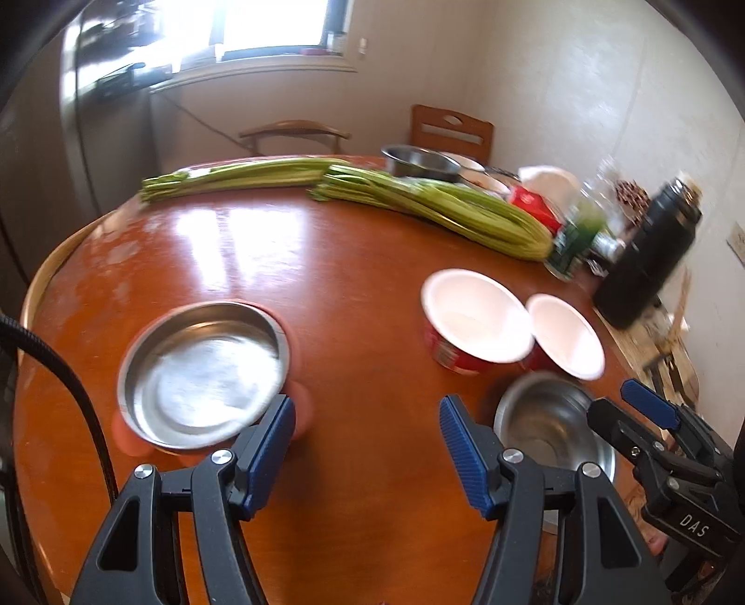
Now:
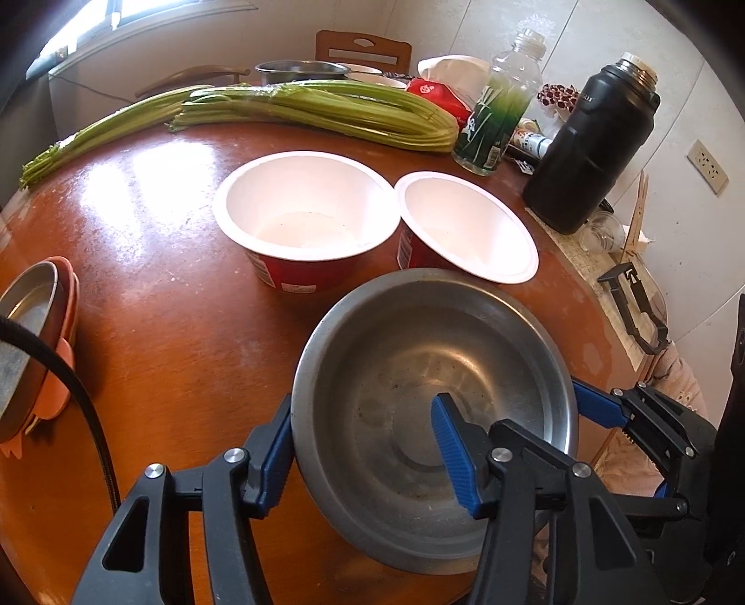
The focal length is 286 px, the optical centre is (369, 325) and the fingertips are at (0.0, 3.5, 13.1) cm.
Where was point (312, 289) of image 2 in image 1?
[475, 373]
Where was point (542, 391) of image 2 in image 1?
[599, 449]
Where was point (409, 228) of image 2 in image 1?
[536, 342]
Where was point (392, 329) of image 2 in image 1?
[524, 403]
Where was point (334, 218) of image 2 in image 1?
[481, 323]
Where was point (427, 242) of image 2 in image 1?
[547, 353]
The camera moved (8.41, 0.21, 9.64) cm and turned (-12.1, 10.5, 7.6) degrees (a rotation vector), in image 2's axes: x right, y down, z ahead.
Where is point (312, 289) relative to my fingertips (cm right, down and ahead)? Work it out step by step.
Match in image 1: (475, 373)
Lens distortion: too large to triangulate
Depth by eye ≈ 17.0 cm
Right of the camera = (x - centre x) × depth / focal length = (312 - 369) × 17.0 / 286 = -3.4 cm
Down from the camera = (y - centre y) × depth / focal length = (289 - 325) × 17.0 / 286 = -2.1 cm
Offset = (right, down, depth) - fingertips = (-3.4, -2.1, 17.0) - (0.0, 3.5, 13.1) = (-3.4, -5.6, 3.9) cm
If I closed now, would that point be between the fingertips? no
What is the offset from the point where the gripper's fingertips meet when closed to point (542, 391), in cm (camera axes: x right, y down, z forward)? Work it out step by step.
Match in image 1: (599, 449)
Lens distortion: too large to triangulate
Depth by eye ≈ 13.7 cm
Right of the camera ≈ 9.7 cm
Down from the camera ≈ 3.7 cm
Offset = (right, down, depth) - fingertips = (9.7, 3.7, 13.7) - (0.0, 3.5, 13.1) = (9.7, 0.2, 0.6) cm
If I closed now, would that point be between the fingertips? no
